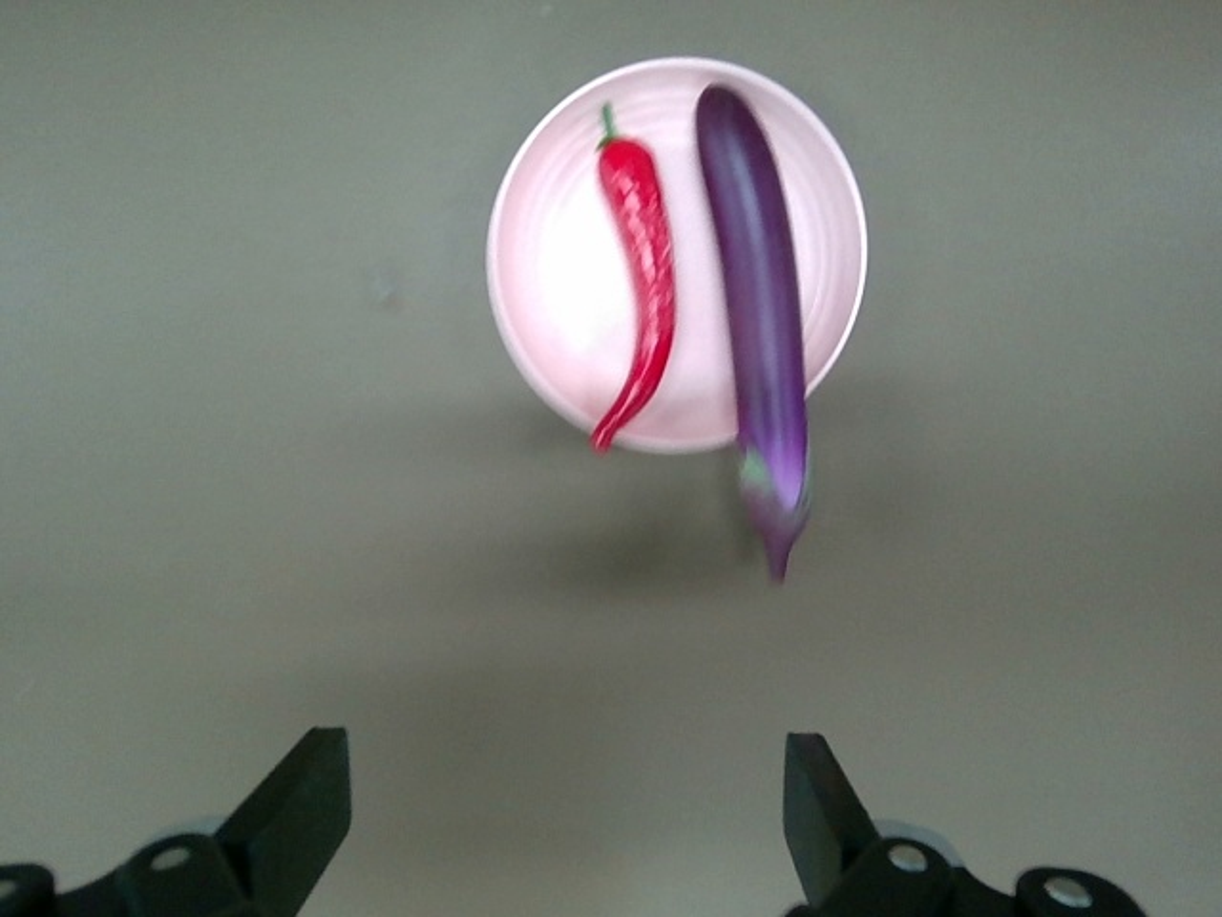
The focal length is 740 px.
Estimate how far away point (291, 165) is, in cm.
39.6
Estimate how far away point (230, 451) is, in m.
0.431
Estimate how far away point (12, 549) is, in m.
0.445
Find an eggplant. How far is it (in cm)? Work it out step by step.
Location: (745, 190)
Endpoints: (732, 88), (790, 554)
Size in the image = √((790 - 732)² + (554 - 88)²) = 470 px
Actual size ≈ 24.4 cm
Depth = focal length · actual size / size in the image = 740 · 24.4 / 470 = 38.4 cm
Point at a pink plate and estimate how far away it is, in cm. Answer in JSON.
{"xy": [558, 268], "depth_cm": 40.2}
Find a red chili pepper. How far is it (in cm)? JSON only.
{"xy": [625, 161], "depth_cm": 37.3}
